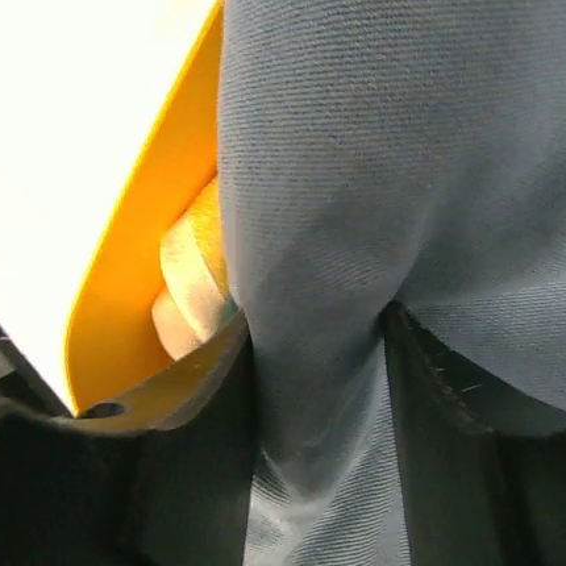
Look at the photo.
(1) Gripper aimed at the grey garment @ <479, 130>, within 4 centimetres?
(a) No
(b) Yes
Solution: (a)
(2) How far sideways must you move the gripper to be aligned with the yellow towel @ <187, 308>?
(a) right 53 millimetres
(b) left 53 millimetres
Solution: (b)
